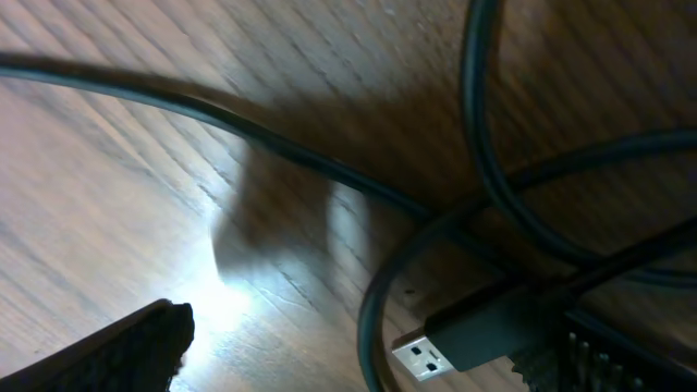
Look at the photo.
### In this photo, does the spot at <127, 319> lie less than 19 cm from the point the shot was taken from?
yes

### In this photo, does the spot at <428, 134> lie less than 10 cm from the point the shot was taken from?
yes

### In this photo, does the spot at <80, 117> lie less than 20 cm from the point the shot was taken from?
yes

### In this photo, does the spot at <286, 370> lie less than 24 cm from the point the shot was taken from?
yes

### In this photo, does the spot at <410, 206> lie less than 4.7 cm from the point the shot was taken from?
no

### In this photo, does the spot at <538, 54> lie less than 10 cm from the point the shot was taken from?
yes

### what is distance of the spot at <673, 76> to the camera
6.8 cm

### How far is it from the spot at <127, 319> over to the spot at <410, 206>?
7.0 cm

